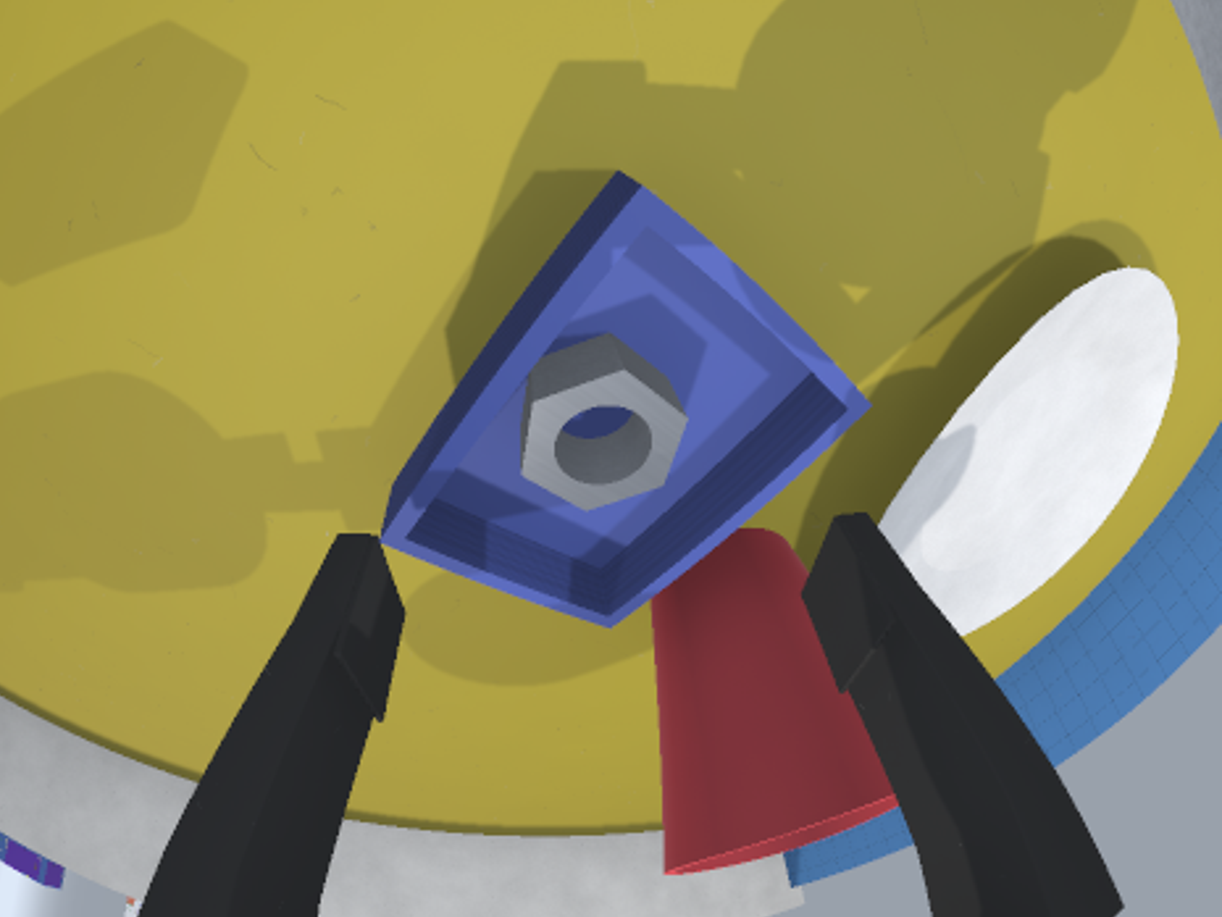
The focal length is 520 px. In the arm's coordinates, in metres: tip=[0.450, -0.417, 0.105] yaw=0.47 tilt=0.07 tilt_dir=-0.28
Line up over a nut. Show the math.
Nut: pixel (611, 453)
Spot straight below the gripper: (596, 489)
Error right in the image ≈ 0.005 m
Error up in the image ≈ 0.002 m
Image right, in the arm's axes = (cos(yaw), sin(yaw)) = (cos(0.47), sin(0.47)) = (0.892, 0.453)
Image up, in the arm's axes = (-sin(yaw), cos(yaw)) = (-0.453, 0.892)
Move = error right × image right + error up × image up = 0.005 × (0.892, 0.453) + 0.002 × (-0.453, 0.892) = (0.004, 0.004) m
Goal = tip + move = (0.450, -0.417) + (0.004, 0.004) = (0.454, -0.413) m
Length of the move = √(0.004² + 0.004²) = 0.006 m
Lined up before the move (within 0.02 m)? 0.006 < 0.02, so yes
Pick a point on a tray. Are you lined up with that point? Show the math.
Tray: pixel (687, 342)
Spot straight below the gripper: (596, 489)
Error right in the image ≈ 0.023 m
Error up in the image ≈ 0.027 m
Image right, in the arm's axes = (cos(yaw), sin(yaw)) = (cos(0.47), sin(0.47)) = (0.892, 0.453)
Image up, in the arm's axes = (-sin(yaw), cos(yaw)) = (-0.453, 0.892)
Move = error right × image right + error up × image up = 0.023 × (0.892, 0.453) + 0.027 × (-0.453, 0.892) = (0.008, 0.035) m
Goal = tip + move = (0.450, -0.417) + (0.008, 0.035) = (0.458, -0.382) m
Length of the move = √(0.008² + 0.035²) = 0.036 m
Lined up (within 0.02 m)? 0.036 ≥ 0.02, so no
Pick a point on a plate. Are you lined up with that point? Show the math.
Plate: pixel (1039, 450)
Spot straight below the gripper: (596, 489)
Error right in the image ≈ 0.190 m
Error up in the image ≈ -0.016 m (as if seen from straight overhead; perspective puts the point's pixel above the landing spot)
Image right, in the arm's axes = (cos(yaw), sin(yaw)) = (cos(0.47), sin(0.47)) = (0.892, 0.453)
Image up, in the arm's axes = (-sin(yaw), cos(yaw)) = (-0.453, 0.892)
Move = error right × image right + error up × image up = 0.190 × (0.892, 0.453) + (-0.016) × (-0.453, 0.892) = (0.177, 0.072) m
Goal = tip + move = (0.450, -0.417) + (0.177, 0.072) = (0.627, -0.345) m
Length of the move = √(0.177² + 0.072²) = 0.191 m
Lined up (within 0.02 m)? 0.191 ≥ 0.02, so no
